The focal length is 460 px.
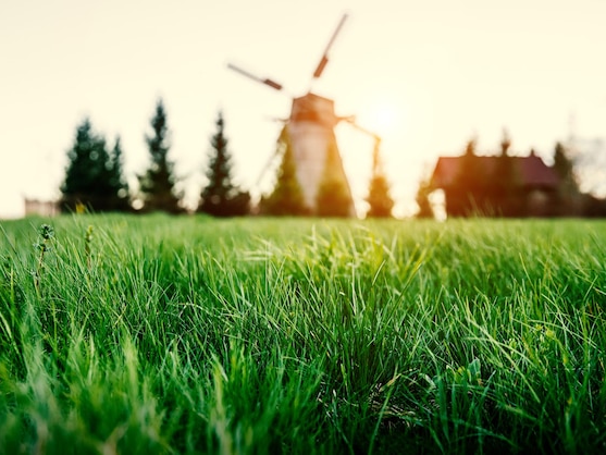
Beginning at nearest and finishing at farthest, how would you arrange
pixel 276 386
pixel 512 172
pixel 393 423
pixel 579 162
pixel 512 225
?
1. pixel 276 386
2. pixel 393 423
3. pixel 512 225
4. pixel 512 172
5. pixel 579 162

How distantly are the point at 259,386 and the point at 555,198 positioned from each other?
1441 inches

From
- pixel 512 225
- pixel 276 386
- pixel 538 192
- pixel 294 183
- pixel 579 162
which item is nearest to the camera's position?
pixel 276 386

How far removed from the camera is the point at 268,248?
8.37ft

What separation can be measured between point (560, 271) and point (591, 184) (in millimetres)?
51259

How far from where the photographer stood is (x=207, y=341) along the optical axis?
5.02ft

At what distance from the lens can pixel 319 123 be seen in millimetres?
23191

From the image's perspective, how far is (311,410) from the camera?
1.24 meters

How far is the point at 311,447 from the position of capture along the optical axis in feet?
3.46

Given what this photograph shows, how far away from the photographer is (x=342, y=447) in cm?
120

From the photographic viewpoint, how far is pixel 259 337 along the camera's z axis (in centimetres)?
147

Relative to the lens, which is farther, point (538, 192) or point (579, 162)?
point (579, 162)

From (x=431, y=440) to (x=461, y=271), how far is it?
145 centimetres

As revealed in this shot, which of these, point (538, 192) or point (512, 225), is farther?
point (538, 192)

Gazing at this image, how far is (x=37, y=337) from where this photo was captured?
4.31 feet

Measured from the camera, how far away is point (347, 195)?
73.9ft

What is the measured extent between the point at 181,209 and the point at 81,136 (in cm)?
990

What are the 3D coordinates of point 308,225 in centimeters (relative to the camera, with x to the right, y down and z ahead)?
(7, -2, 586)

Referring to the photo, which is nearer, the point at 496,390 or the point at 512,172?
the point at 496,390

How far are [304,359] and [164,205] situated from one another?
111 feet

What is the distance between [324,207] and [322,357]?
834 inches

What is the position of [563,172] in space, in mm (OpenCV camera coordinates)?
(25981, -5495, 46262)

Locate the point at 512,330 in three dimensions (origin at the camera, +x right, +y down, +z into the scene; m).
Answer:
(0.64, 0.31, 1.40)
